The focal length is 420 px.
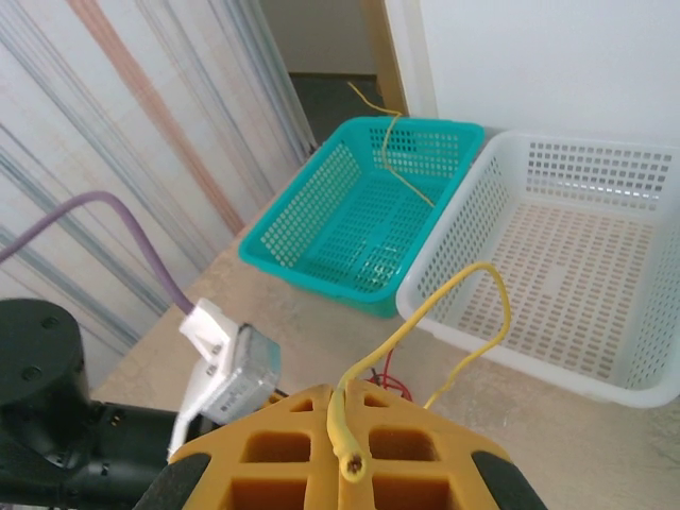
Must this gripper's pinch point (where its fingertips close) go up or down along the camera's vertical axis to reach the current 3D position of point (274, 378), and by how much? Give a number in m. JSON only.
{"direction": "down", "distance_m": 0.035}

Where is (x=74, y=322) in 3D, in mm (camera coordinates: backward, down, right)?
(-200, 34, -127)

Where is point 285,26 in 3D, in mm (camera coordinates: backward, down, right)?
(-2838, -1545, -356)

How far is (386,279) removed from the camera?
625mm

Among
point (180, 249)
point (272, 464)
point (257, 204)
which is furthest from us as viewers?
point (257, 204)

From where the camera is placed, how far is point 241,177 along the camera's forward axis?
2.877 feet

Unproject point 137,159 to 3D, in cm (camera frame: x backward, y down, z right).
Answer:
(-69.9, -15.5, -33.6)

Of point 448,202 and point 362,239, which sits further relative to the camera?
point 362,239

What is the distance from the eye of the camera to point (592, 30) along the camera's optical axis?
53.7cm

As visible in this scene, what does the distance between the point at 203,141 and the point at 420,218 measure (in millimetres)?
428

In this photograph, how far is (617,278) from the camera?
1.672 ft

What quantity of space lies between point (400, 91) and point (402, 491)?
829mm

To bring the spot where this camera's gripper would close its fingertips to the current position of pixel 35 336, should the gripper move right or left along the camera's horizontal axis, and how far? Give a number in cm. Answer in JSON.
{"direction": "left", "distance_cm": 13.9}

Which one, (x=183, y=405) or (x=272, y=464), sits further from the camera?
(x=183, y=405)

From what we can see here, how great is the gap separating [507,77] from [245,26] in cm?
47.3

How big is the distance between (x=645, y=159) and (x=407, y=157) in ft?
1.142

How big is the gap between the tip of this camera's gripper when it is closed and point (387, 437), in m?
0.022

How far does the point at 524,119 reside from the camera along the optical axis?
2.284ft

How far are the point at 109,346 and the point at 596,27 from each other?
89.7 cm

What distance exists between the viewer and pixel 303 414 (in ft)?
0.250

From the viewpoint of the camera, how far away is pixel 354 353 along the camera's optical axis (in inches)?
22.33

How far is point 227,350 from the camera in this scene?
224mm

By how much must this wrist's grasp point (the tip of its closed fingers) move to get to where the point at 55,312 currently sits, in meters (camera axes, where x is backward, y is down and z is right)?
(-0.107, -0.005, -0.137)

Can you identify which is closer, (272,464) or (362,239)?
(272,464)

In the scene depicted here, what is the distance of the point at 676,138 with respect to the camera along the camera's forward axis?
571mm

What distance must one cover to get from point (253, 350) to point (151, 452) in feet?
0.267

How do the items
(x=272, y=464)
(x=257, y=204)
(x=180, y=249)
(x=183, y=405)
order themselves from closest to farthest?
(x=272, y=464) → (x=183, y=405) → (x=180, y=249) → (x=257, y=204)
